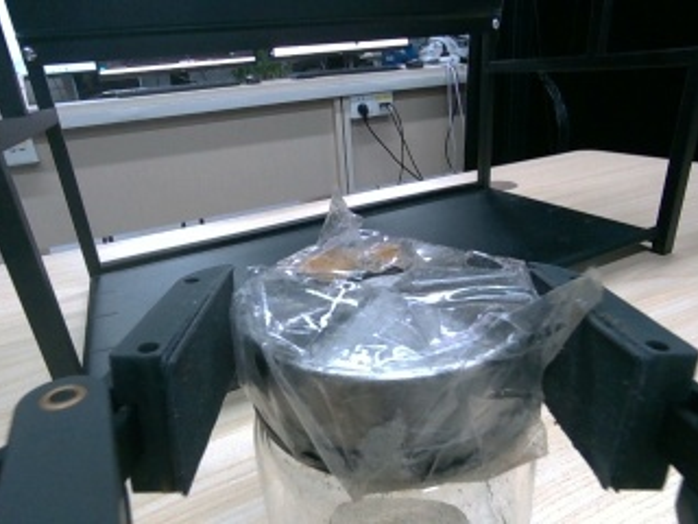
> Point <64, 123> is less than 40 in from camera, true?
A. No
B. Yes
A. No
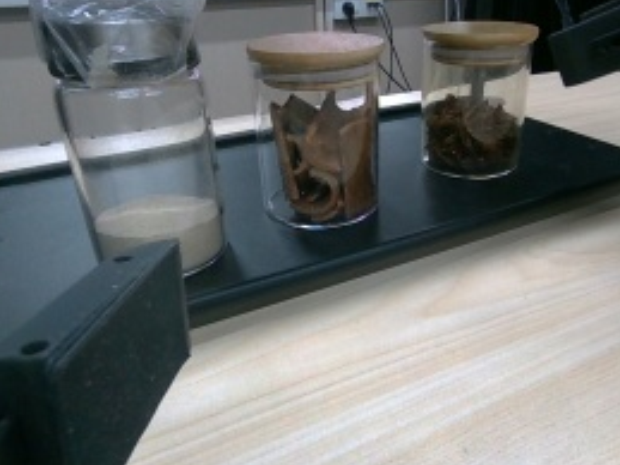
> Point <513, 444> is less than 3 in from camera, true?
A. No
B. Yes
A. No
